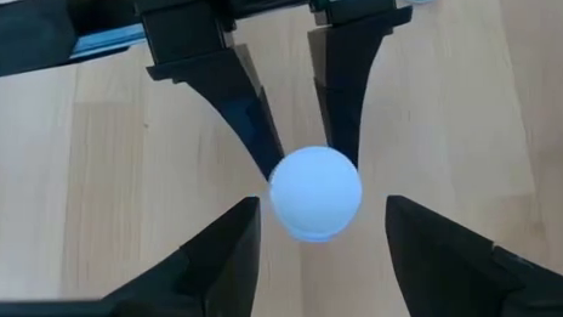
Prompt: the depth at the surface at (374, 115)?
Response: 23.9cm.

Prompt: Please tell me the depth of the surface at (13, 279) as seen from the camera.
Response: 23.8cm.

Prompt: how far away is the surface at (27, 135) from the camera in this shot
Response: 25.7cm.

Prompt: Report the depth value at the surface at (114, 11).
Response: 12.6cm.

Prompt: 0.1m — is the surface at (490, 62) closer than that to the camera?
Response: No.

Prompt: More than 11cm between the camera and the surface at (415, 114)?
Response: Yes.

